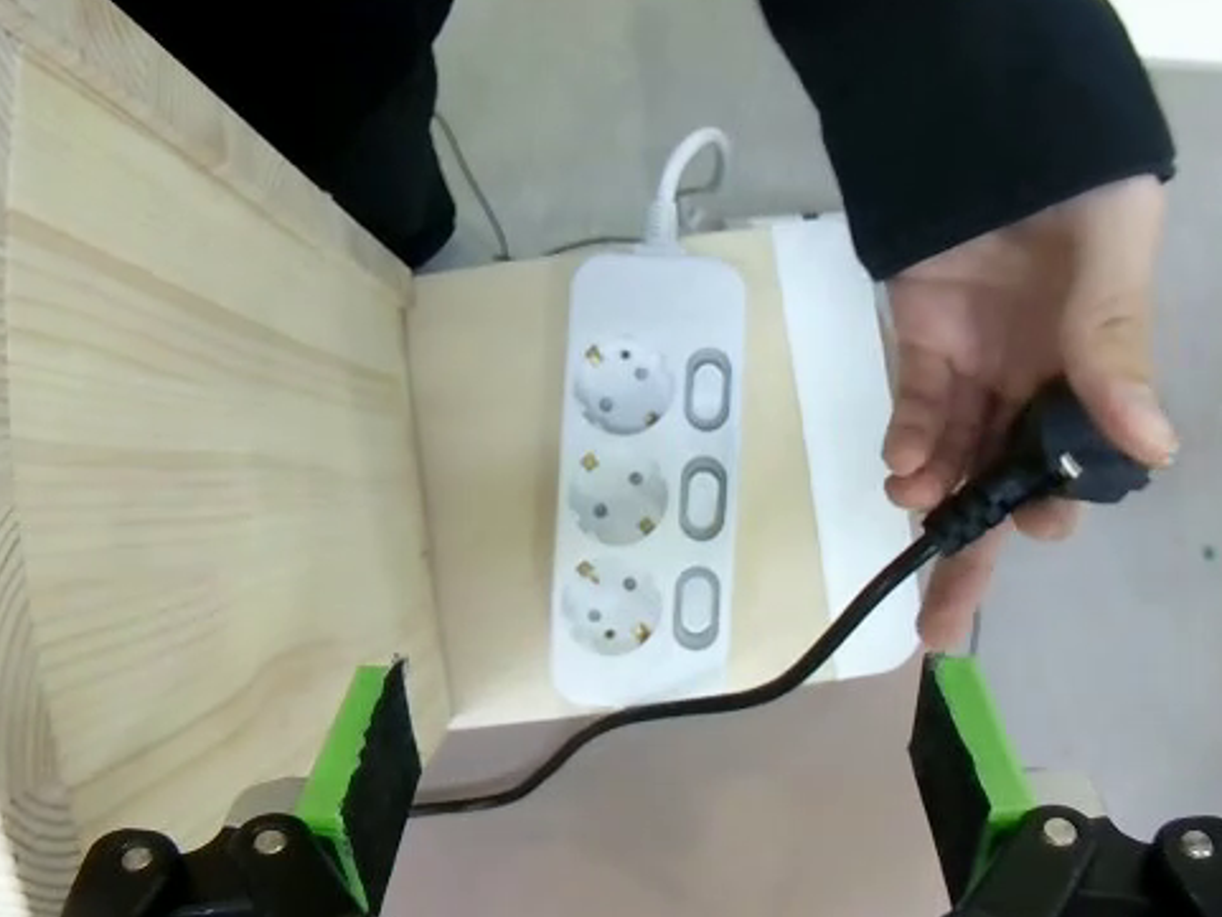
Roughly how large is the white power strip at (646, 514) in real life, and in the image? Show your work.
True span ≈ 17.5 cm
Edge pixels: (636, 702), (661, 251)
Apparent span = sqrt((661 - 636)^2 + (702 - 251)^2) = 452 px
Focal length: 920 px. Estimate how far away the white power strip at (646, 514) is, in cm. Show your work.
Depth = focal length * true span / apparent span = 920 * 17.5 / 452 = 35.6 cm
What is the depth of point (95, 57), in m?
0.14
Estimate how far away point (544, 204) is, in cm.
136.8
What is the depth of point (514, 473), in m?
0.39
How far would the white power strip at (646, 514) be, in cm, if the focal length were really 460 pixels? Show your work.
Depth = focal length * true span / apparent span = 460 * 17.5 / 452 = 17.8 cm
